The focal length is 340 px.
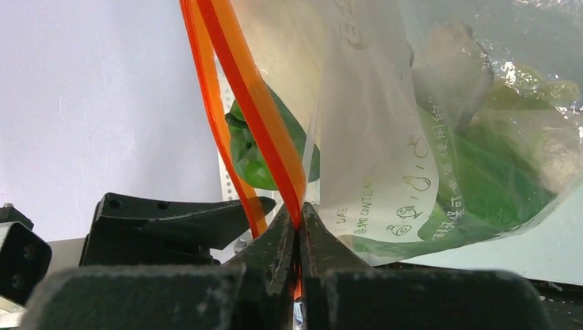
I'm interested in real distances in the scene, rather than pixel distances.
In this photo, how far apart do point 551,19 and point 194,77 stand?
0.788 metres

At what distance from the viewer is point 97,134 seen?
2.507 ft

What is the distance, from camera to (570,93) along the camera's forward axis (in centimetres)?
26.8

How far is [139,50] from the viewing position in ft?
2.743

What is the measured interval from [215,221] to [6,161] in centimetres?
66.4

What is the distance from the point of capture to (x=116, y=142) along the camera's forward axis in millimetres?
782

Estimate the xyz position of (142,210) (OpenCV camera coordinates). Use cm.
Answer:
(-10.6, 3.2, 24.5)

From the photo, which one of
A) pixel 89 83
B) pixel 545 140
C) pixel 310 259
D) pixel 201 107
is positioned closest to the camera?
pixel 310 259

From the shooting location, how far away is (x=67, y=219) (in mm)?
713

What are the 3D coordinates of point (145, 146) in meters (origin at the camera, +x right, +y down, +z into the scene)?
(-0.346, -0.045, 0.813)

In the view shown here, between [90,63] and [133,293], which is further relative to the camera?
[90,63]

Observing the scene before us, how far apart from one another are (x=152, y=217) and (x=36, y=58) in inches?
27.71

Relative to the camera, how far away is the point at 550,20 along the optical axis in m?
0.276

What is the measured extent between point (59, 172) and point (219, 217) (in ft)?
2.112

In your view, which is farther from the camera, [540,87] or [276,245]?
[540,87]

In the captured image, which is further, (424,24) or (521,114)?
(424,24)

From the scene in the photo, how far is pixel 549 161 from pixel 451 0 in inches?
6.92

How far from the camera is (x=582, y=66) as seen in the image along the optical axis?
0.853ft

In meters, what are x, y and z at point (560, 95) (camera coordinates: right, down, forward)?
(0.220, -0.057, 0.273)

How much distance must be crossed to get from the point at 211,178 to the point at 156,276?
2.859ft

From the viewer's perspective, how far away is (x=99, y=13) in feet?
2.631

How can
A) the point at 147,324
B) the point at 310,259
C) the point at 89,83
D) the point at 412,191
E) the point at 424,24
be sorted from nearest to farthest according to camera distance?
the point at 147,324 → the point at 310,259 → the point at 412,191 → the point at 424,24 → the point at 89,83

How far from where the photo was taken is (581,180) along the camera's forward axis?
0.827ft
